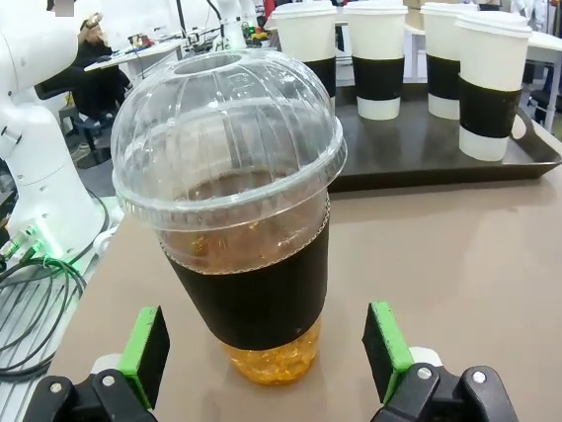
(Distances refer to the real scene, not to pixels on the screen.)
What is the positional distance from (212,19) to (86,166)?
1.509 metres

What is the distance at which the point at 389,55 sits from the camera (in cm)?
42.7

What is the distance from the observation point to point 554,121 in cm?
203.9

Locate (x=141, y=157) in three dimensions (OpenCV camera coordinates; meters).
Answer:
(-0.045, -0.017, 0.109)

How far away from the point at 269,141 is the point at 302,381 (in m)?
0.156

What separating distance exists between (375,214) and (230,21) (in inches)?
75.54

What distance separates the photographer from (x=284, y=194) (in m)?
0.104

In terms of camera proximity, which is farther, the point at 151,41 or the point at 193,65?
the point at 151,41

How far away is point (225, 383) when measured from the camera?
203mm

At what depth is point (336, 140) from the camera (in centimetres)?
12.1

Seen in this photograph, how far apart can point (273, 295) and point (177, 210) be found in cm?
5.6

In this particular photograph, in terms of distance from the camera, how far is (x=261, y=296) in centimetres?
13.6

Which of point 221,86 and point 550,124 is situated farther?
point 550,124

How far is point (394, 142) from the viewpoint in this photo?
0.432m

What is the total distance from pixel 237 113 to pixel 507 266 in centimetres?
25.6

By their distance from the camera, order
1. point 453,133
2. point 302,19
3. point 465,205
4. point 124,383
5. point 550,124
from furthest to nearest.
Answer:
point 550,124 > point 453,133 > point 302,19 > point 465,205 > point 124,383

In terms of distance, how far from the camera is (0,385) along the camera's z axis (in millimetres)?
333

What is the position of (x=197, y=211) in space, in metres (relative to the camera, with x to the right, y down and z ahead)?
(-0.024, 0.000, 0.101)

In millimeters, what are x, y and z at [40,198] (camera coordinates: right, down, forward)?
(-380, -20, 478)

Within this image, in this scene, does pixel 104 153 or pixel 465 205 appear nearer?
pixel 465 205

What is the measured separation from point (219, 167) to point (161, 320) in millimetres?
64

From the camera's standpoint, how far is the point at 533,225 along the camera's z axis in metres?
0.282

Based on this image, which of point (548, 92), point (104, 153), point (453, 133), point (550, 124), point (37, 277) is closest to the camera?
point (453, 133)
